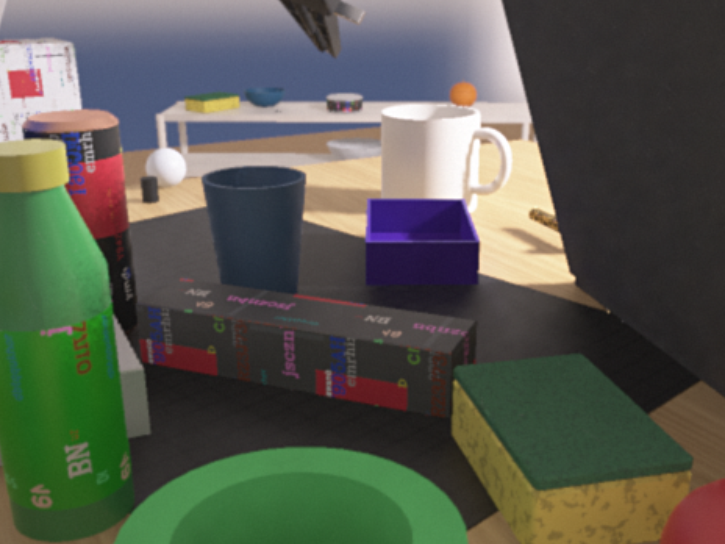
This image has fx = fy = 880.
Between the bottle at (49,347) and the ball at (166,168), which is further from where the shot was taken?
A. the bottle
B. the ball
B
What depth would a depth sensor at the camera report for pixel (196,346)?
A. 131 mm
B. 317 mm
C. 204 mm
D. 492 mm
D
From where the camera is, is pixel (550,266) the more distant one compared to pixel (111,502)?
A. Yes
B. No
A
